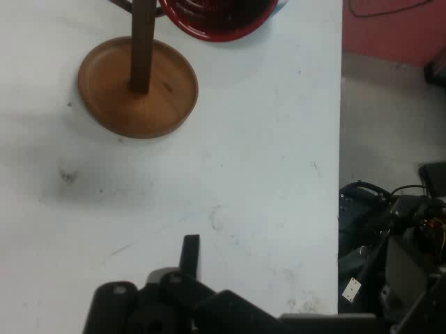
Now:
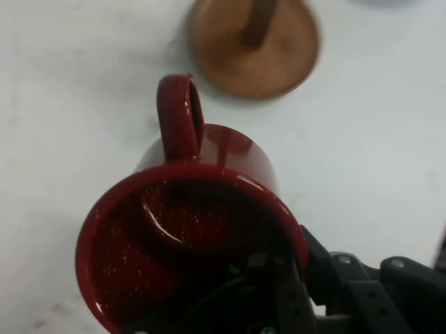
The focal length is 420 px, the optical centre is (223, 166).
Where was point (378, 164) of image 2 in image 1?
[269, 166]
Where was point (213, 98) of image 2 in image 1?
[118, 141]
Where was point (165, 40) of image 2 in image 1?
[60, 102]
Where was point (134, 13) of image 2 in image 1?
[26, 85]
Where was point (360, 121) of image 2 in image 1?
[245, 136]
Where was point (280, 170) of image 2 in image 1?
[191, 188]
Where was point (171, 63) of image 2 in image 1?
[71, 119]
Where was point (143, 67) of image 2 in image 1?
[44, 128]
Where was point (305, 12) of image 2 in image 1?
[178, 61]
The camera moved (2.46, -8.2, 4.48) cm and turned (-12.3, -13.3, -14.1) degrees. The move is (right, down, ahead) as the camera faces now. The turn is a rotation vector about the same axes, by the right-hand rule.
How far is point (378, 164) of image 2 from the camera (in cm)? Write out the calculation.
Same point in image 1: (269, 166)
Lens distortion: small
With the camera's turn undone = (269, 166) rotated by (12.3, 13.3, 14.1) degrees = (384, 97)
Disparity in y = 97 − 164 = -67 px
Pixels from centre = 97 − 166 = -69 px
Depth = (focal length × move down − pixels from centre × move ahead) ÷ disparity = (420 × (-8.2) − (-69) × 4.48) ÷ (-67) = (-3444 − (-309.12)) ÷ (-67) = -3134.88 ÷ (-67) = 46.8 cm
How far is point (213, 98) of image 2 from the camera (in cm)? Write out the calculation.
Same point in image 1: (118, 141)
Lens distortion: small
With the camera's turn undone = (118, 141) rotated by (12.3, 13.3, 14.1) degrees = (235, 37)
Disparity in y = 37 − 98 = -61 px
Pixels from centre = 37 − 166 = -129 px
Depth = (focal length × move down − pixels from centre × move ahead) ÷ disparity = (420 × (-8.2) − (-129) × 4.48) ÷ (-61) = (-3444 − (-577.92)) ÷ (-61) = -2866.08 ÷ (-61) = 47.0 cm
